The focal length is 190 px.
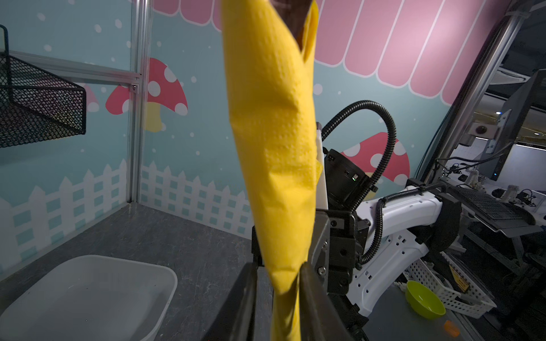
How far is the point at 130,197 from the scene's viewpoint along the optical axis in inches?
29.78

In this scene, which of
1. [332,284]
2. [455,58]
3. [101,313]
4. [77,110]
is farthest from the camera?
[455,58]

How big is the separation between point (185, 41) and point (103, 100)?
29.5 cm

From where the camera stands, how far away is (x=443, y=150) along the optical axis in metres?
0.60

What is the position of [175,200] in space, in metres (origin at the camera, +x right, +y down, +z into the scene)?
(-0.408, 0.135, 0.771)

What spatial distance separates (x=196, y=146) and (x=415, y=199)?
0.67 metres

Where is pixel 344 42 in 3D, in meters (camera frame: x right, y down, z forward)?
(0.201, -0.342, 0.568)

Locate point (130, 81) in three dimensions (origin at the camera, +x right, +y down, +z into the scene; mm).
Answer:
(-460, -245, 597)

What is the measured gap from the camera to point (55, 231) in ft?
1.74

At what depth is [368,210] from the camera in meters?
0.34

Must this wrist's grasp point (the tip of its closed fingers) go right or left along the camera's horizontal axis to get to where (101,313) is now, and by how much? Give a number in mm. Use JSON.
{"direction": "left", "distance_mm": 370}

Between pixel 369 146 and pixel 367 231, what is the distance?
1.327 feet

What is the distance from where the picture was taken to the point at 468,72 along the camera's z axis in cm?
56.7

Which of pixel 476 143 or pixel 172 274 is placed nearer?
pixel 172 274

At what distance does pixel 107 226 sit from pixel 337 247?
0.73m

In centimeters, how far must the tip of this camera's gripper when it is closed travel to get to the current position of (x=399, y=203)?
35.9

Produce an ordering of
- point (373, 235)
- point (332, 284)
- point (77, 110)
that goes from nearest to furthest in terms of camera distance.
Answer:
1. point (332, 284)
2. point (373, 235)
3. point (77, 110)

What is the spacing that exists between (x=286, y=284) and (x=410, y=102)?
71.0cm

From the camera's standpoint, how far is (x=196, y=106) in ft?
2.17

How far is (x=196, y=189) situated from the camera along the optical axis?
748 mm

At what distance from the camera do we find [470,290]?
0.72m

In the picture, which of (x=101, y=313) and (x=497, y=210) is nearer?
(x=101, y=313)

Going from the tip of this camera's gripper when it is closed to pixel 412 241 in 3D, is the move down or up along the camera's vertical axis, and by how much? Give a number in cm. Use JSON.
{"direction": "down", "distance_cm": 10.1}

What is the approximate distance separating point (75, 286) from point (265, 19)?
655 millimetres

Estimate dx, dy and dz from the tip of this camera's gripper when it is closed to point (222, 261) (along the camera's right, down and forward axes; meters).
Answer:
(-0.172, 0.235, 0.512)

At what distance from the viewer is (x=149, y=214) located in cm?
69.8

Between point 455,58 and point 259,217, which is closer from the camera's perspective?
point 259,217
